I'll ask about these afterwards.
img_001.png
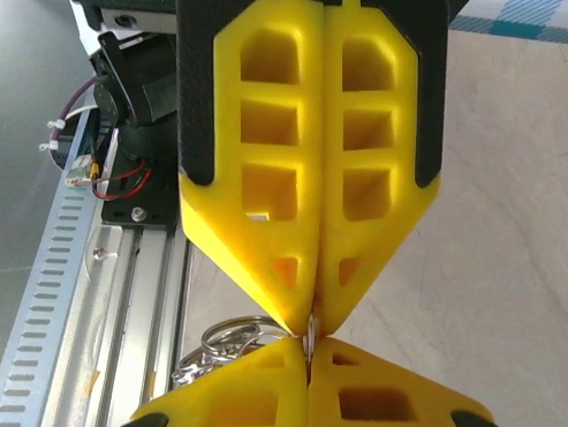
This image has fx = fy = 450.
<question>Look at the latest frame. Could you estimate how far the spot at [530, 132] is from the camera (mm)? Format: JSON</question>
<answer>{"result_mm": 566}</answer>
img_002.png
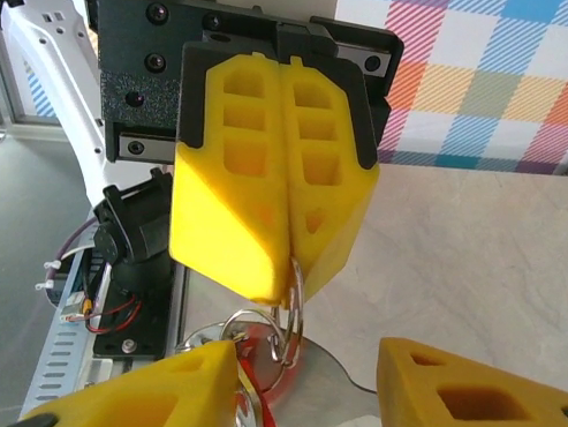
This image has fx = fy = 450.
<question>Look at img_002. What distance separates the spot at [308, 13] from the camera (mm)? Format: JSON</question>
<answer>{"result_mm": 152}</answer>
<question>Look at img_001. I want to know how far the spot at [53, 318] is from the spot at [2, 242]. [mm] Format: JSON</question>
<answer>{"result_mm": 90}</answer>
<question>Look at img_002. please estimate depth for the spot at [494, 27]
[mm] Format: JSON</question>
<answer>{"result_mm": 672}</answer>
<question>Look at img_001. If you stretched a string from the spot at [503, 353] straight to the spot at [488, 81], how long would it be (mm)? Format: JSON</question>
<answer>{"result_mm": 374}</answer>
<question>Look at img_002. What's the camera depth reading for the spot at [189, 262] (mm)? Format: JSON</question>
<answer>{"result_mm": 113}</answer>
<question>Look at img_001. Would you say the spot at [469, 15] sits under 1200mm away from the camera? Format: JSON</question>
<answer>{"result": true}</answer>
